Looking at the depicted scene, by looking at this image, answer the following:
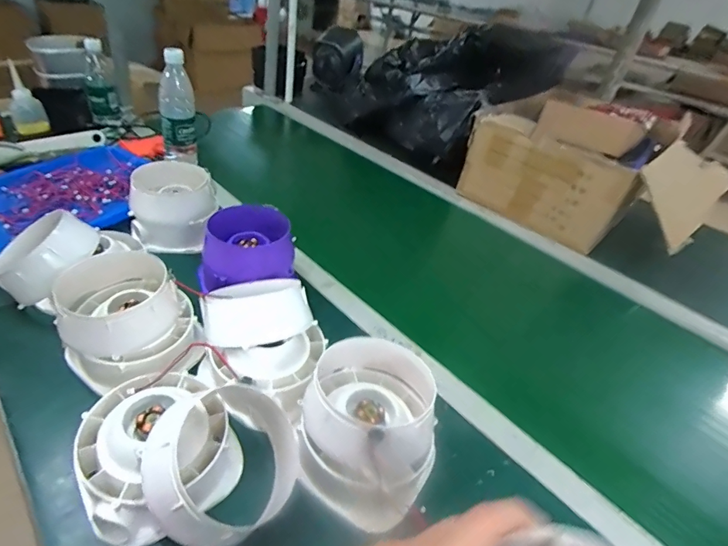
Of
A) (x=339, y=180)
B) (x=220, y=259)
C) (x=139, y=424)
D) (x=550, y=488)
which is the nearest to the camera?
(x=139, y=424)

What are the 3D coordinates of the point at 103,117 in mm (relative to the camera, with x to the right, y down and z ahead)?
(-647, -386, 1004)

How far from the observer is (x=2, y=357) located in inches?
17.16

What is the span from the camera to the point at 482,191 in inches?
36.48

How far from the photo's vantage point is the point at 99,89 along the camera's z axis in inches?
35.74

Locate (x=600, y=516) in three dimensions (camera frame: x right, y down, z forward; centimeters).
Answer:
(22.4, 23.4, 43.6)

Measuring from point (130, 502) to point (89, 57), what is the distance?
92.6cm

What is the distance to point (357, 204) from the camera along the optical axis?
3.336 feet

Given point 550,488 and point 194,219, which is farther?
point 194,219

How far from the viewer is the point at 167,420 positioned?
1.181 ft

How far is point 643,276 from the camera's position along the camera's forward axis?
867 mm

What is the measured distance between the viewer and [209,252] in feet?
1.84

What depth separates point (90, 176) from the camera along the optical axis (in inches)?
30.24

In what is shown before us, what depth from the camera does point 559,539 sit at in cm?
26.7

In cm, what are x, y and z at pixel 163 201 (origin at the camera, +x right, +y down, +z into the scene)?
(-30.0, -10.7, 61.1)

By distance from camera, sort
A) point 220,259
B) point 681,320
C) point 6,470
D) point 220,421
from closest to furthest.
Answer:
point 220,421 → point 220,259 → point 681,320 → point 6,470

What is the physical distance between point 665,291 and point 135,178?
94.8 cm

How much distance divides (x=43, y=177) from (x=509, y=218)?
2.950 ft

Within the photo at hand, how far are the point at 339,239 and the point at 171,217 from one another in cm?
46.4

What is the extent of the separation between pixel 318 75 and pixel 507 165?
84.1cm

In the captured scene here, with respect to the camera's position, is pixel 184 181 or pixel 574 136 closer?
pixel 184 181

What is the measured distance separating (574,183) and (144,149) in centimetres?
84.8

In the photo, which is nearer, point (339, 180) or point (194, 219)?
point (194, 219)
